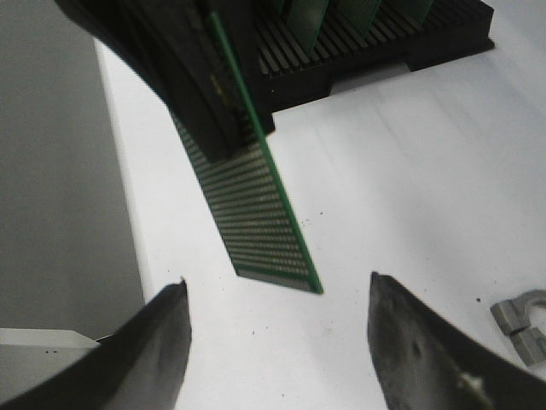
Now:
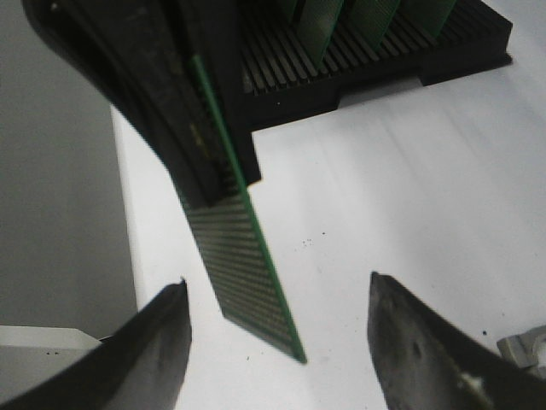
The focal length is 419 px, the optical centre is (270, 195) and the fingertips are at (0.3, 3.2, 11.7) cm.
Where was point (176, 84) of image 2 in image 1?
[196, 37]
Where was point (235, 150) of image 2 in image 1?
[251, 100]
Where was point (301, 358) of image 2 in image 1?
[317, 289]
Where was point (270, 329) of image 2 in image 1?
[288, 270]
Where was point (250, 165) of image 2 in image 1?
[265, 115]
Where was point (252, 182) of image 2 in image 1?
[268, 132]
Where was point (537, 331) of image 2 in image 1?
[528, 296]
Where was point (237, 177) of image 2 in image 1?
[255, 124]
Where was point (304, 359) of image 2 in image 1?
[320, 289]
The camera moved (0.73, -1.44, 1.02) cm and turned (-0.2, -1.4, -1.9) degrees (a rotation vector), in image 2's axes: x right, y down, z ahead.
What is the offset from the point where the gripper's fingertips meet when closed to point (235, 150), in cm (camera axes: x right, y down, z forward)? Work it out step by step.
Match in image 1: (251, 100)
Lens distortion: small
Without the rotation = (251, 100) rotated by (0.2, 1.4, 1.9) degrees = (264, 98)
Shift in y = 98 - 150 = -52 px
Pixels from centre = 98 - 195 = -97 px
Depth = (focal length × move down - pixels from centre × move ahead) / shift = (419 × (-1.44) - (-97) × 1.02) / (-52) = (-603.36 - (-98.94)) / (-52) = -504.42 / (-52) = 9.7 cm
Right of the camera = (x - centre x) × depth / focal length = (235 - 270) × 9.7 / 419 = -0.8 cm
Down from the camera = (y - centre y) × depth / focal length = (150 - 195) × 9.7 / 419 = -1.0 cm
From the fingertips = (right, down, depth) - fingertips = (-0.8, -1.0, 9.7) - (0.3, 3.2, 11.7) = (-1.1, -4.2, -2.0) cm
Would the fingertips close on that exact spot? no
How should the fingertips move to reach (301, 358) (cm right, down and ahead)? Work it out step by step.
Match in image 1: (317, 289)
Lens distortion: small
Without the rotation = (317, 289) rotated by (0.2, 1.4, 1.9) degrees = (324, 289)
Shift in y = 289 - 358 = -69 px
Pixels from centre = 289 - 195 = 94 px
Depth = (focal length × move down - pixels from centre × move ahead) / shift = (419 × (-1.44) - 94 × 1.02) / (-69) = (-603.36 - 95.88) / (-69) = -699.24 / (-69) = 10.1 cm
Right of the camera = (x - centre x) × depth / focal length = (301 - 270) × 10.1 / 419 = 0.7 cm
Down from the camera = (y - centre y) × depth / focal length = (358 - 195) × 10.1 / 419 = 3.9 cm
From the fingertips = (right, down, depth) - fingertips = (0.7, 3.9, 10.1) - (0.3, 3.2, 11.7) = (0.4, 0.7, -1.6) cm
Would the fingertips close on that exact spot? yes
